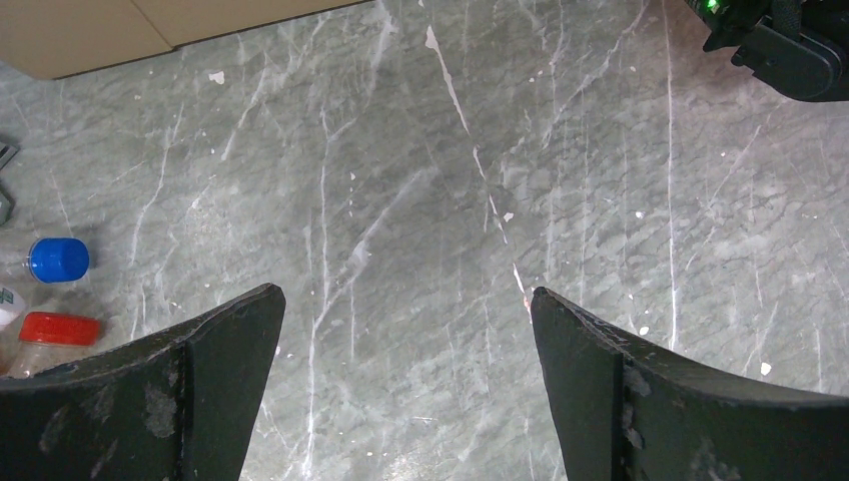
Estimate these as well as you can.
**Question:** How far ahead along the tool axis is the blue-capped bottle from the TCP, in centimetres? Round it. Reply in plain English.
**Answer:** Estimated 9cm.

**Question:** Does the end effector need a leftward or rightward shift to align with the red cap? Reply in plain English.
**Answer:** Left, no doubt.

**Question:** In the direction the gripper is pointing, how far off is the red cap, in centimetres? Round it. Reply in plain English.
**Answer:** Approx. 5cm.

**Question:** Side of the blue-capped bottle with respect to the end effector: left or right? Reply in plain English.
**Answer:** The answer is left.

